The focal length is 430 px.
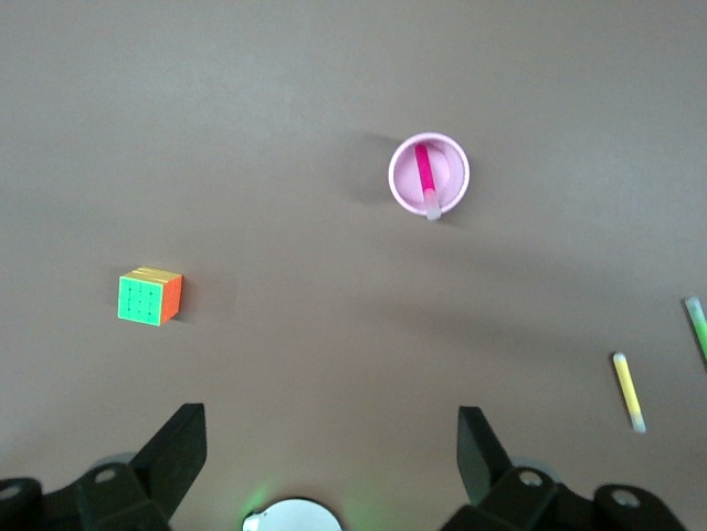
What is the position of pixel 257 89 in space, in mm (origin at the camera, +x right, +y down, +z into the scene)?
(-129, -237, 558)

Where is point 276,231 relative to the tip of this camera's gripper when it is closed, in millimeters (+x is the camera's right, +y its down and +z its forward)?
(-102, -116, 438)

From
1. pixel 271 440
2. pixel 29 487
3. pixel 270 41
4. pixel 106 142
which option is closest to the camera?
pixel 29 487

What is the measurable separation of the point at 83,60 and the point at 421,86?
0.446 metres

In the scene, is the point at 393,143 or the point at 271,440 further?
the point at 271,440

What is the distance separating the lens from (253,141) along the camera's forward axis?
574 mm

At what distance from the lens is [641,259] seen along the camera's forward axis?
1.918 ft

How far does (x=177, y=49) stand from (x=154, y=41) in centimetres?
3.2

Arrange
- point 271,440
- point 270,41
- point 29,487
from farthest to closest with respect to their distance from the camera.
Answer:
point 271,440
point 270,41
point 29,487

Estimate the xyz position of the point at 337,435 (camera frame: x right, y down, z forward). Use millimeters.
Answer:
(-30, 260, 673)

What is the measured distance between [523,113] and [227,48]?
391mm

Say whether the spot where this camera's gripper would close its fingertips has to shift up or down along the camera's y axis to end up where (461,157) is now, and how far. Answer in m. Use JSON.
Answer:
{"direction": "up", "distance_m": 0.188}

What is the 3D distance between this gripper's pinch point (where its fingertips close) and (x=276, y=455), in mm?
586

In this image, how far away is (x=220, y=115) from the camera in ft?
1.865

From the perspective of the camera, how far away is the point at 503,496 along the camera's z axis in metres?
0.098

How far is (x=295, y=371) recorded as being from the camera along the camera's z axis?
65.1 centimetres

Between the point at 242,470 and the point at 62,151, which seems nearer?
the point at 62,151

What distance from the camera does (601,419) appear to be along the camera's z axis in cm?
64.3

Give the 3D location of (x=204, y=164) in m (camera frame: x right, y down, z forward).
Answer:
(-0.208, -0.145, 0.585)

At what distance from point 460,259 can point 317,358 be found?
0.838 feet

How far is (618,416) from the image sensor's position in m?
0.640

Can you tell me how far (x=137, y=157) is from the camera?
0.587 metres

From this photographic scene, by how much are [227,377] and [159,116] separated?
0.388m

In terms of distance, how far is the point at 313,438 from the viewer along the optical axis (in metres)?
0.677

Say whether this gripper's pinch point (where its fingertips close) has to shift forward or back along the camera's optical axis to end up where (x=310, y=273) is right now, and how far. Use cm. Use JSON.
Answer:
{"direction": "forward", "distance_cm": 44.9}

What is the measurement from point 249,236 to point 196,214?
8.1 centimetres

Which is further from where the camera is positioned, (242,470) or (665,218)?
(242,470)
